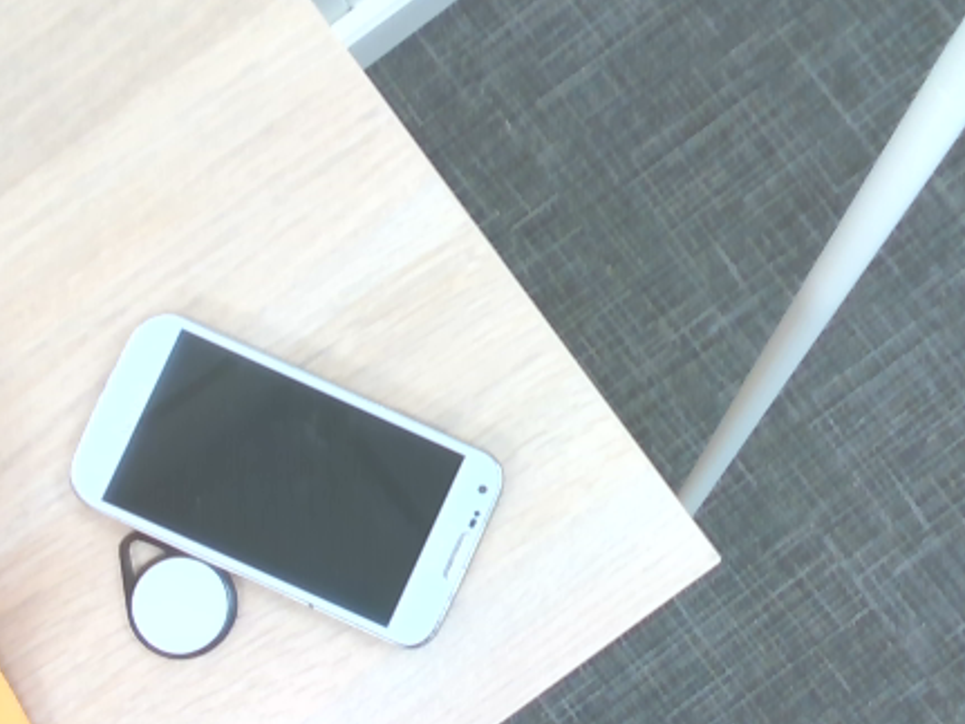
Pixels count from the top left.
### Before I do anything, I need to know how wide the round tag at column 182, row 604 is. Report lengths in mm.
37 mm

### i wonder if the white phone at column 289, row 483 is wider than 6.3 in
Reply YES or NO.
NO

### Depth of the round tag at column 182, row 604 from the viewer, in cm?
43.5 cm

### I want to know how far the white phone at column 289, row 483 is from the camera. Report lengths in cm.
43.2 cm

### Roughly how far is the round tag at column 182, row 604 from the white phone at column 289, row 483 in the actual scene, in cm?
5.2 cm

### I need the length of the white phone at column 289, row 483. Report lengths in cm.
12.9 cm

